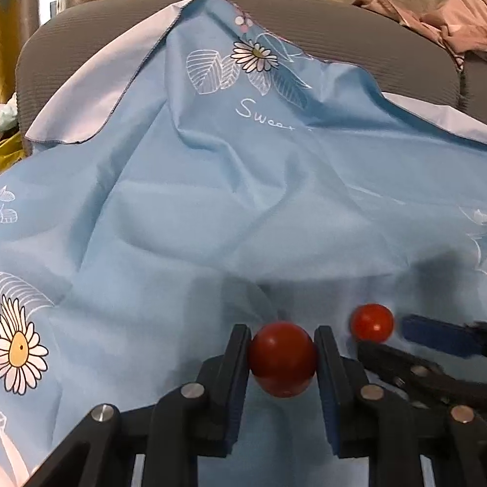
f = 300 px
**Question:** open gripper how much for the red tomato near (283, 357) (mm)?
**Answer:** 25 millimetres

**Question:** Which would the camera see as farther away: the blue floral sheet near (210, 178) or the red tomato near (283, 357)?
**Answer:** the blue floral sheet

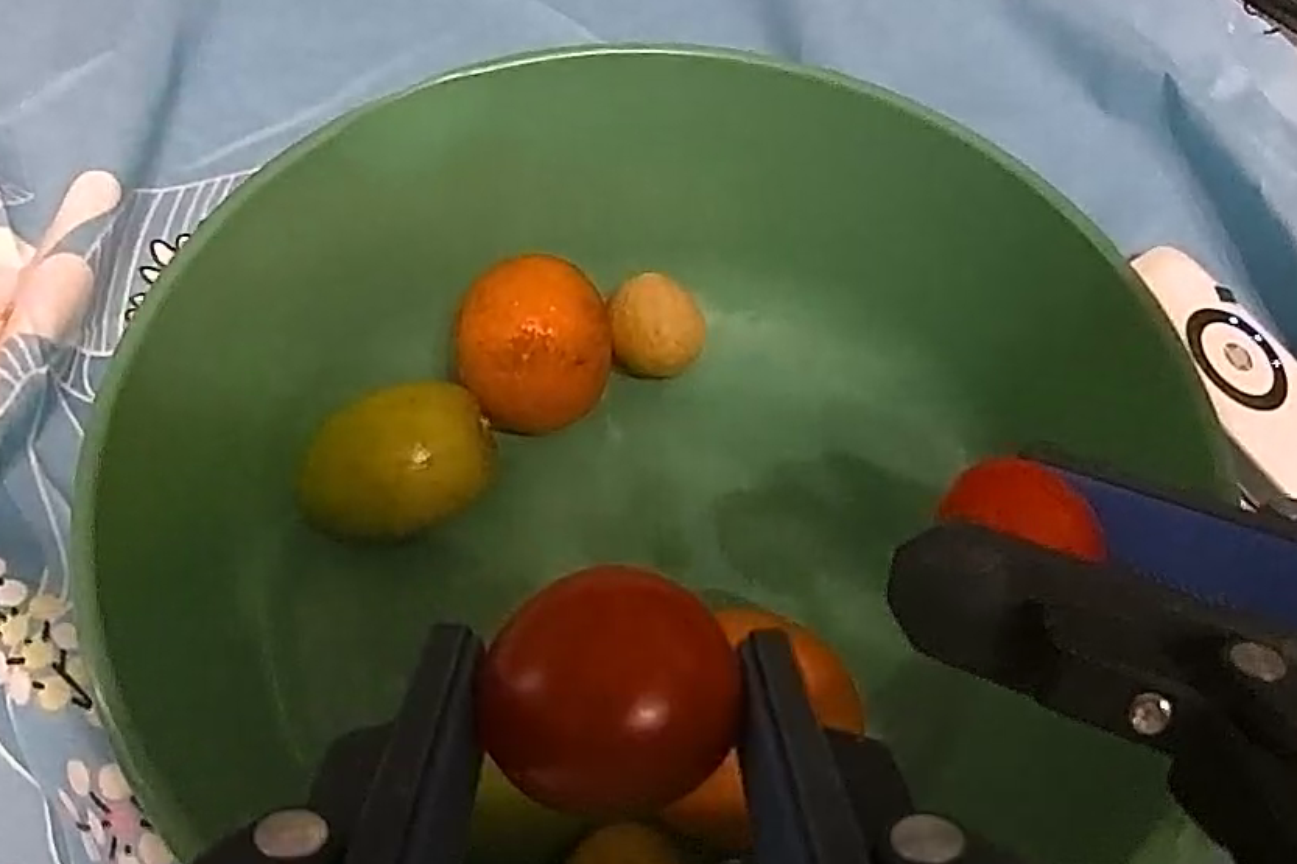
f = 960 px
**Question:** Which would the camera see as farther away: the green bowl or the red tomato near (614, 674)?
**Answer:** the green bowl

